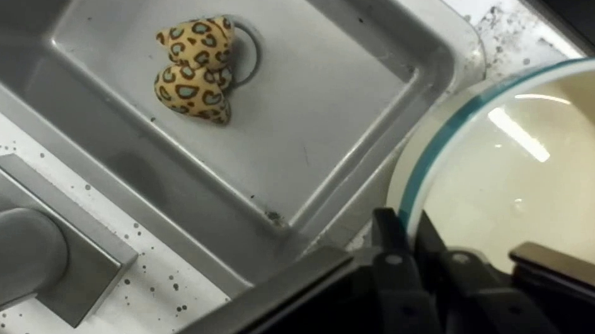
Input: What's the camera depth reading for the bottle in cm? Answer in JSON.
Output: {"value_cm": null}
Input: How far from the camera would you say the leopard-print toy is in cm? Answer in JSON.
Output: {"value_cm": 29.5}
